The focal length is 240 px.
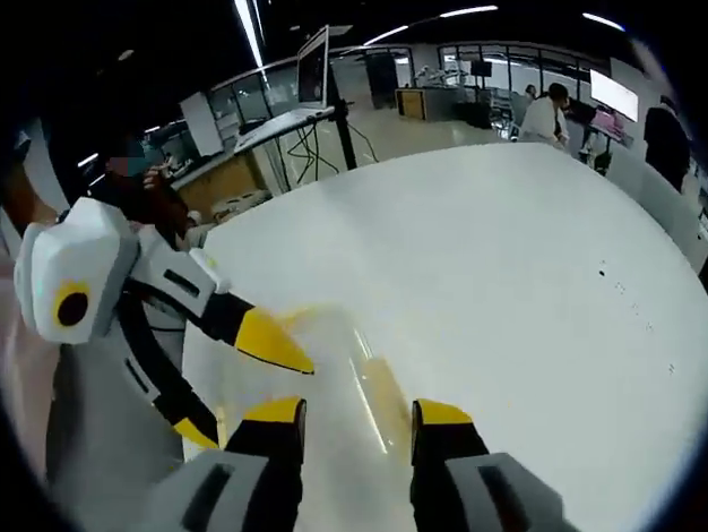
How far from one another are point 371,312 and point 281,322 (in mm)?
101

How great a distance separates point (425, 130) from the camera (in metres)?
2.935

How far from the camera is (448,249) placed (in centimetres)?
28.9

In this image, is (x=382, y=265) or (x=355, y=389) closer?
(x=355, y=389)

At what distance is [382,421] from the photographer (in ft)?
0.531

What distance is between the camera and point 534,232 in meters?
0.286

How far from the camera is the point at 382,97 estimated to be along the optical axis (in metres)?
4.297

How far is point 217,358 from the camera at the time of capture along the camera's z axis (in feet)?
0.750

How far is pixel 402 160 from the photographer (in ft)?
1.765

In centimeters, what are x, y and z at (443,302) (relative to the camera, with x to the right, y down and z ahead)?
(9.4, 3.7, 23.4)

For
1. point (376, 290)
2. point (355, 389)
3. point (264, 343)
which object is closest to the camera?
point (264, 343)

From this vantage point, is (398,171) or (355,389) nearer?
(355,389)

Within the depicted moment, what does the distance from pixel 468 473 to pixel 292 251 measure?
33.3 cm

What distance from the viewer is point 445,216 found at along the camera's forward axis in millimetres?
340

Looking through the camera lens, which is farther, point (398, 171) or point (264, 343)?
point (398, 171)

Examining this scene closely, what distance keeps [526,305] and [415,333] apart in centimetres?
13.3

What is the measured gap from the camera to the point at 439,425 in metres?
0.075

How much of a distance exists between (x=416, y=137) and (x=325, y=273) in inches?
119.89

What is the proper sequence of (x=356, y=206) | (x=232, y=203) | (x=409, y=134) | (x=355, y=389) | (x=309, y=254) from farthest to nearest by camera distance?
(x=409, y=134)
(x=232, y=203)
(x=356, y=206)
(x=309, y=254)
(x=355, y=389)

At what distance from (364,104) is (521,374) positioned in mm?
5679

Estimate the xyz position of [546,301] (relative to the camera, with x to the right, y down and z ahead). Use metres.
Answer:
(0.221, 0.036, 0.204)

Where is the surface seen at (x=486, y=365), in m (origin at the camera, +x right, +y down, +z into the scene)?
(0.120, 0.087, 0.177)

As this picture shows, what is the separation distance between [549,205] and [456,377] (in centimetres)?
39.1
